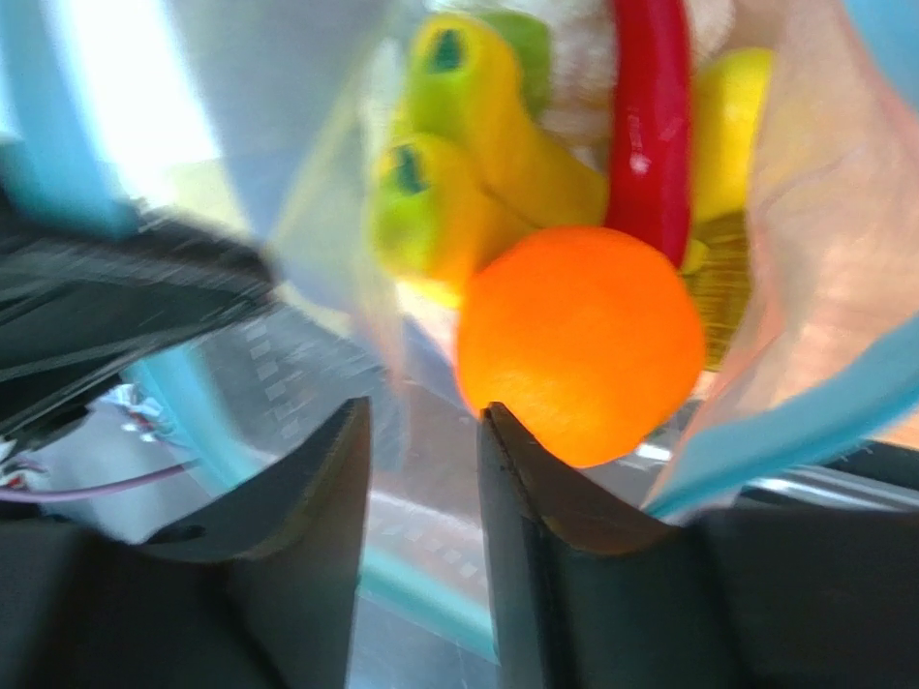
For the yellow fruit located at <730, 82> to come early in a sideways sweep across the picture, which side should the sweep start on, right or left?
right

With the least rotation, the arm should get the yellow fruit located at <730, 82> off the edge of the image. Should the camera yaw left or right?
left

